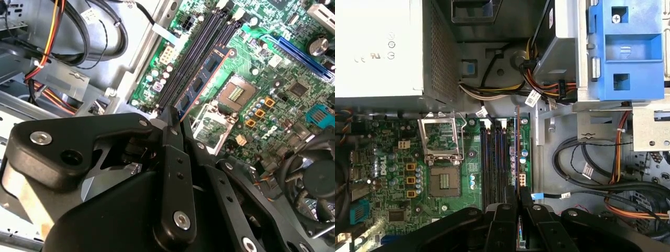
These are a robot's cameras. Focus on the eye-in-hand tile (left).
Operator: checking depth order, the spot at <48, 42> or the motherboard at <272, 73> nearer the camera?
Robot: the spot at <48, 42>
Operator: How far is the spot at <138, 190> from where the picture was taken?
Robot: about 7.5 cm
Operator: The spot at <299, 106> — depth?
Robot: about 28.3 cm
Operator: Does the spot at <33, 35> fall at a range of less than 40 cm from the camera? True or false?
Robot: true
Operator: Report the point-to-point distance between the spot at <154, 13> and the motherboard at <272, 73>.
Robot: about 16.2 cm
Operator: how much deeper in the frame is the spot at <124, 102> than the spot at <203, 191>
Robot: about 20.4 cm
